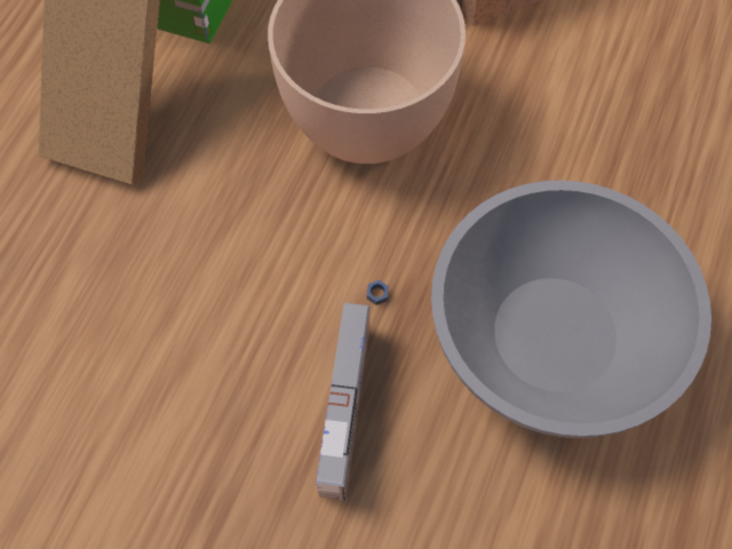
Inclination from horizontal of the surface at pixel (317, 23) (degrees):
80
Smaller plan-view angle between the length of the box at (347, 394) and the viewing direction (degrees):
8
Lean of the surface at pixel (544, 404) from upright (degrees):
47
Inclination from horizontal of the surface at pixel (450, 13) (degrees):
88
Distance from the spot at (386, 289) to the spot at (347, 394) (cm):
6.4
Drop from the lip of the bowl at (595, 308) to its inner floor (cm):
3.7
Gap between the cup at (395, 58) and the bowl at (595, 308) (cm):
4.7
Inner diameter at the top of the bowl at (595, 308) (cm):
10.6
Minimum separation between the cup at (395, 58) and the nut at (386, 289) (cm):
5.8
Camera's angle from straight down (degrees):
25
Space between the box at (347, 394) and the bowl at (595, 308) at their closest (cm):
2.9
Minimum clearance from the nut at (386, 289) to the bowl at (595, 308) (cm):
3.4
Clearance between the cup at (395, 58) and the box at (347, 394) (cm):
7.3
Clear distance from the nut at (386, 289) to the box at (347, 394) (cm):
1.2
